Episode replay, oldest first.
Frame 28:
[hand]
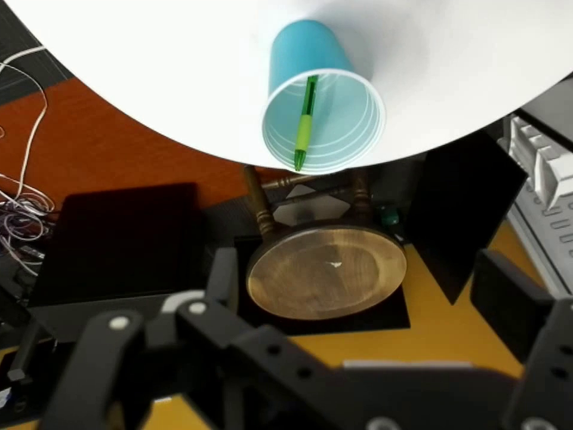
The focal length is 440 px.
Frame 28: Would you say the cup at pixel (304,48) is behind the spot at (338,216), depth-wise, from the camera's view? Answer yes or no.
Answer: No.
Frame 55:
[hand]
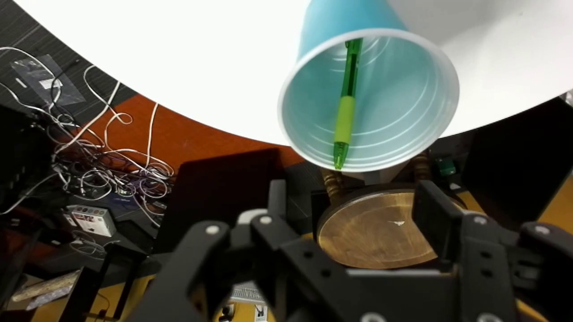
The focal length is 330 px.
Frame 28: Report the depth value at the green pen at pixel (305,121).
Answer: From the lens, the green pen at pixel (305,121) is about 36.1 cm away.
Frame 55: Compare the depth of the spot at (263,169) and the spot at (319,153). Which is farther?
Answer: Seen from the camera, of the spot at (263,169) and the spot at (319,153) the further one is the spot at (263,169).
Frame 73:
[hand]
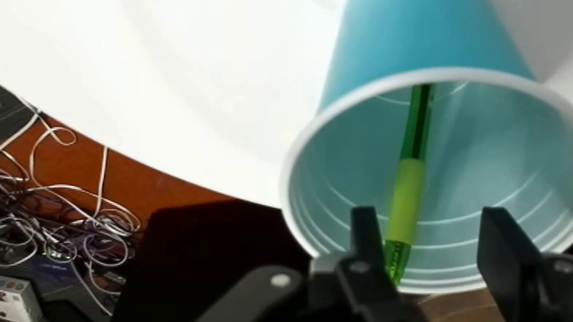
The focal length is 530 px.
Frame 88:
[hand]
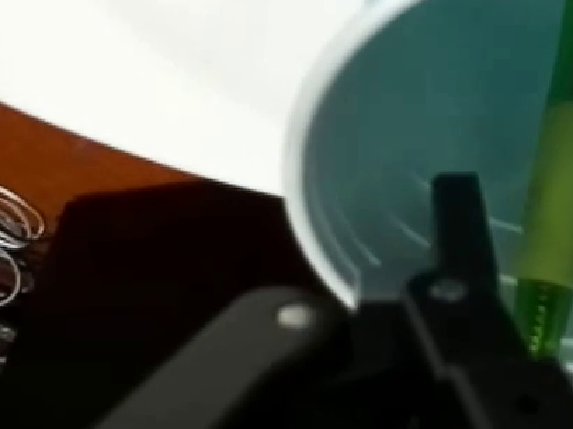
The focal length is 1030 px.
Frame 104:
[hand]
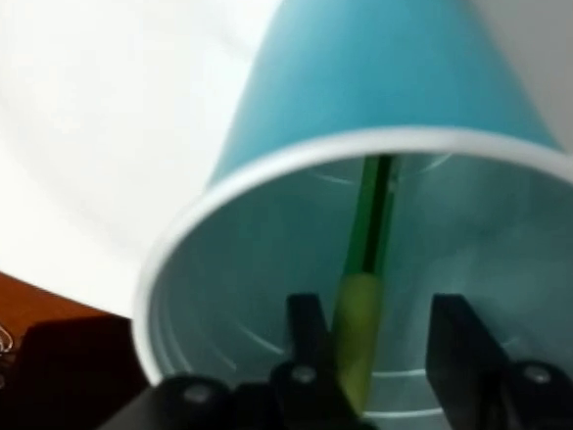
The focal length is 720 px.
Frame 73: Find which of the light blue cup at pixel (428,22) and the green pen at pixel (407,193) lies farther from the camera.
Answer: From the camera's viewpoint, the farther of the light blue cup at pixel (428,22) and the green pen at pixel (407,193) is the green pen.
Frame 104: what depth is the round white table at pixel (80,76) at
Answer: Along the camera's viewing axis, the round white table at pixel (80,76) is 23.1 cm out.
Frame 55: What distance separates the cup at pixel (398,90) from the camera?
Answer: The picture puts the cup at pixel (398,90) at a depth of 22.5 cm.
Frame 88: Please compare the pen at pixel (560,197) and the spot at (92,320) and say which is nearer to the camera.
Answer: Weighing the pen at pixel (560,197) against the spot at (92,320) for camera distance, the nearer is the pen at pixel (560,197).
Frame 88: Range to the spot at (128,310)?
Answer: The spot at (128,310) sits 132.0 cm from the camera.
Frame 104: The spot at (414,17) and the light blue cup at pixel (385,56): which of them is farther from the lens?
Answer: Of the spot at (414,17) and the light blue cup at pixel (385,56), the one sitting further away is the spot at (414,17).
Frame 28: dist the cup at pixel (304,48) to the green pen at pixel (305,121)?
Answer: The cup at pixel (304,48) and the green pen at pixel (305,121) sit about 5.7 cm from each other.
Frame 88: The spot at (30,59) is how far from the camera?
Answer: The camera sees the spot at (30,59) at a depth of 29.4 cm.
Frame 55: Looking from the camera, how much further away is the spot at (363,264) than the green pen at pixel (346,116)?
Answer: From the camera, the spot at (363,264) is more distant than the green pen at pixel (346,116) by 67.0 cm.
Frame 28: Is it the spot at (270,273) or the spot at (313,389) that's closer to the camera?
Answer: Depth-wise, of the spot at (270,273) and the spot at (313,389), the nearer is the spot at (313,389).
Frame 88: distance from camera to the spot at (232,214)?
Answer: The depth of the spot at (232,214) is 137.3 cm.
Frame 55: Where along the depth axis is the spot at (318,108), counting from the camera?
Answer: Seen from the camera, the spot at (318,108) lies at a depth of 22.7 cm.
